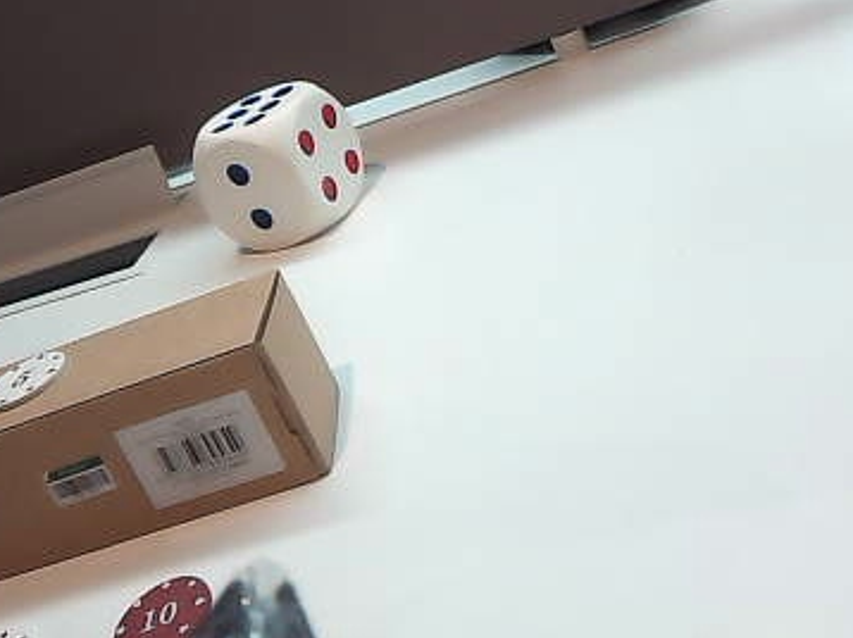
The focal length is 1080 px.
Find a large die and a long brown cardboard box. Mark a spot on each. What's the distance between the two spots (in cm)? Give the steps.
Large die: at (282, 153), depth ≈ 64.2 cm
Long brown cardboard box: at (182, 415), depth ≈ 43.3 cm
Difference in the image plane ≈ 10.9 cm
Depth difference = 64.2 - 43.3 = 20.9 cm
Distance = √(difference in the image plane² + depth difference²) = √(10.9² + 20.9²) = 23.6 cm
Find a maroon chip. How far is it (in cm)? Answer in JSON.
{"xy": [153, 629], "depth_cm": 39.6}
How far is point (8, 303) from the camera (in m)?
0.802
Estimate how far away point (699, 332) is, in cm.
42.1
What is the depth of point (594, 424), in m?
0.398
